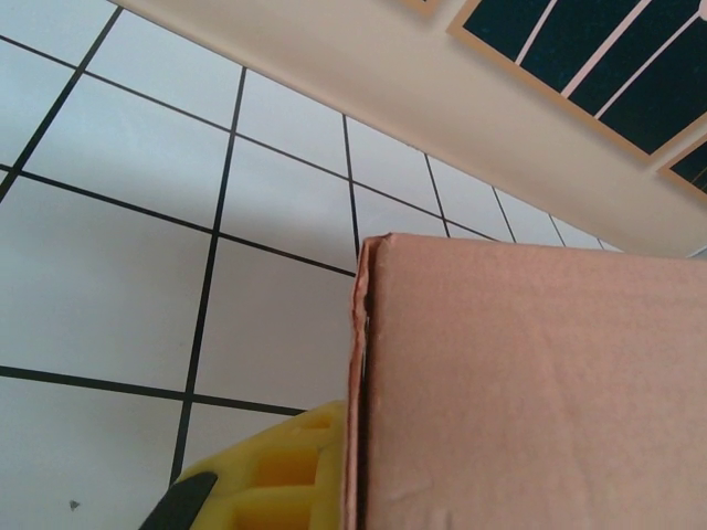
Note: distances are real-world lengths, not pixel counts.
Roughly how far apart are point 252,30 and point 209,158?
0.572 ft

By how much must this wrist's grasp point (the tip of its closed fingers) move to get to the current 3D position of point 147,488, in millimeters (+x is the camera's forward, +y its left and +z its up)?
(72, 79, -51)

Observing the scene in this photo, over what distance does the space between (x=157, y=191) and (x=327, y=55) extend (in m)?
0.243

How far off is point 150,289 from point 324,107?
264 millimetres

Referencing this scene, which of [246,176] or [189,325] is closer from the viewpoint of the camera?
[189,325]

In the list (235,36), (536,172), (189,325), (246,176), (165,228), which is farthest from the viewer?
(536,172)

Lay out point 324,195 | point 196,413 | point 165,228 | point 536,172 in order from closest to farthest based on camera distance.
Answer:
point 196,413 → point 165,228 → point 324,195 → point 536,172

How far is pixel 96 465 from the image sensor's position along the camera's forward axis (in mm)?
162

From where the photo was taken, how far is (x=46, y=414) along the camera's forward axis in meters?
0.163

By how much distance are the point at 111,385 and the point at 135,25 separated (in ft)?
0.942

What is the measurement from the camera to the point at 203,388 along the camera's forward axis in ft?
0.655

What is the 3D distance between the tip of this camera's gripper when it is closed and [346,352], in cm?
16.1

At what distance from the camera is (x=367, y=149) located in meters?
0.406

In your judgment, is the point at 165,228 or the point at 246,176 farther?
the point at 246,176

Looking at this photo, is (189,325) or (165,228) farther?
(165,228)

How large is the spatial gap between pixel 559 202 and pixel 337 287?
417mm

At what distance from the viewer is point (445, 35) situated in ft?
1.335

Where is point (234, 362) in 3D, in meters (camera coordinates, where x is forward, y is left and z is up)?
(0.215, 0.057, -0.047)

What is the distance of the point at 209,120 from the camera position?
312 mm

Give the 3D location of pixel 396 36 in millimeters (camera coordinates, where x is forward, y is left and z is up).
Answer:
(405, -42, 215)

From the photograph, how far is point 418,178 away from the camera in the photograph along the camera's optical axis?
42.4cm

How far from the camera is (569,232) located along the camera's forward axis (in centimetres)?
55.3

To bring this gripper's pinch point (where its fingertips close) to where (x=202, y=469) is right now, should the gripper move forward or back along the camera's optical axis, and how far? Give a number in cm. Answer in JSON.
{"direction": "back", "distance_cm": 2.8}

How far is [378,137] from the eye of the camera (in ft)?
1.413

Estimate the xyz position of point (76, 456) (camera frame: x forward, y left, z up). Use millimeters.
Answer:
(160, 102, -70)

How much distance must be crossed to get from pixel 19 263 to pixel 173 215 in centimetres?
7.8

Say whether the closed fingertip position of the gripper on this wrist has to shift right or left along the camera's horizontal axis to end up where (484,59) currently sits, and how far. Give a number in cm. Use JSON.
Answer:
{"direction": "right", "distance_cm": 12.9}
